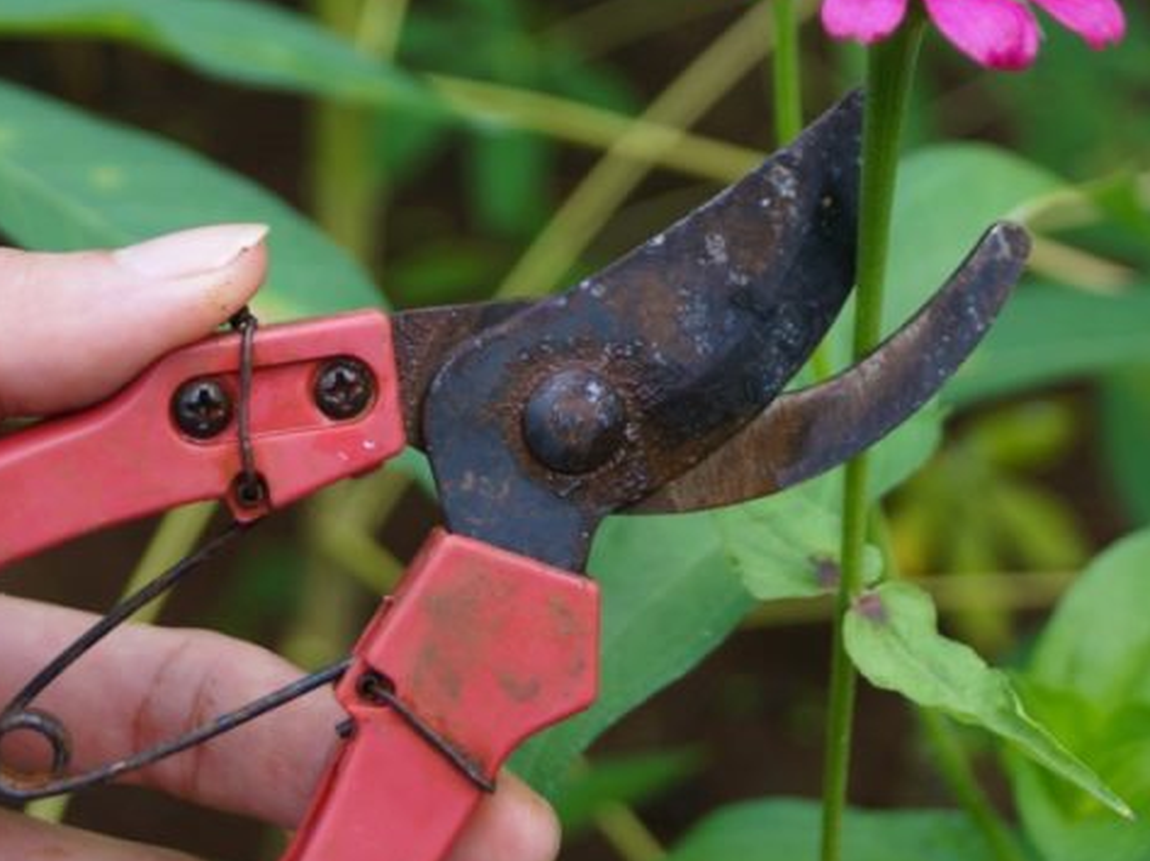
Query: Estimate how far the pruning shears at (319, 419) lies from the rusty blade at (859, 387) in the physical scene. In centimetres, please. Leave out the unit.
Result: 5.7
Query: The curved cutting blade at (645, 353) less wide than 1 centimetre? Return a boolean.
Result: False
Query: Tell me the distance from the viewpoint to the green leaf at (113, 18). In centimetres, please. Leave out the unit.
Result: 45.8
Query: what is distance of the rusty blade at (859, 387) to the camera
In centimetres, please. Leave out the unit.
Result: 36.5
